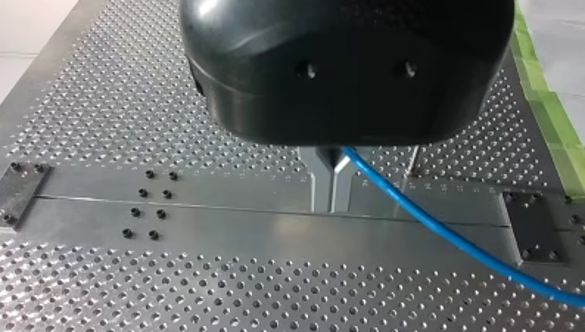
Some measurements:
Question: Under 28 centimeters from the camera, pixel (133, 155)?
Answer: No

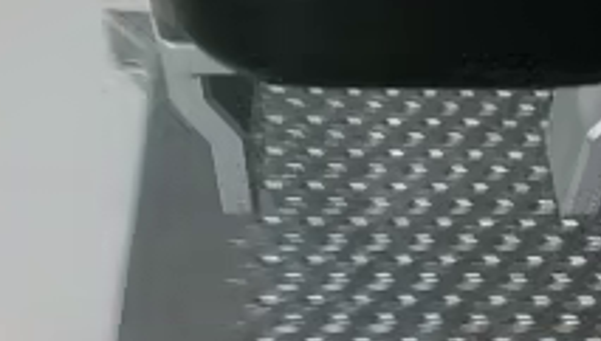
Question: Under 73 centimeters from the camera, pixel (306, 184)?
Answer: Yes

